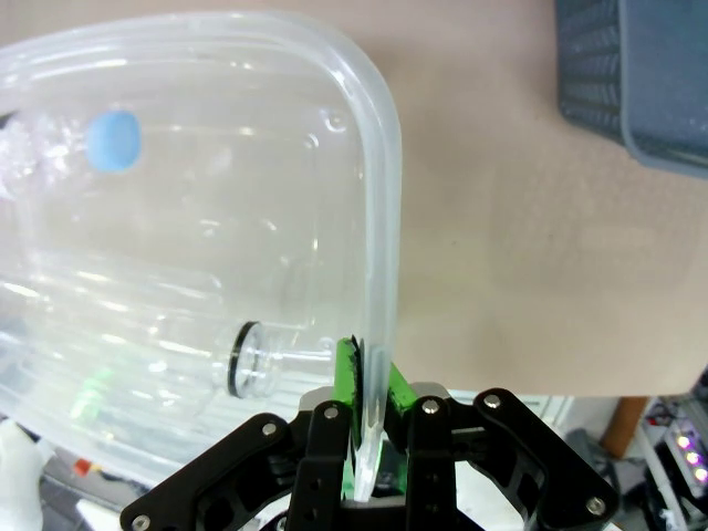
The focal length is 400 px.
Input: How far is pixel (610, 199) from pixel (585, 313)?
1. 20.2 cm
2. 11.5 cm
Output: 2
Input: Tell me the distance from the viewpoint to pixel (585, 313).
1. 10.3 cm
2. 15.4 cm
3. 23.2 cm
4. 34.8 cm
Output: 4
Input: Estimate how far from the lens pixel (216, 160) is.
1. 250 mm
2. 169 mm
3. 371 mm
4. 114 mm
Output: 1
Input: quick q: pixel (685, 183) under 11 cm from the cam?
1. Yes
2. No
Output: 2
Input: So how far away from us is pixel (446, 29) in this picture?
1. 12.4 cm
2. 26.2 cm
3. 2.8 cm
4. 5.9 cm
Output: 2
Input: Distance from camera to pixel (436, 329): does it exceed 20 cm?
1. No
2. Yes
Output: 2
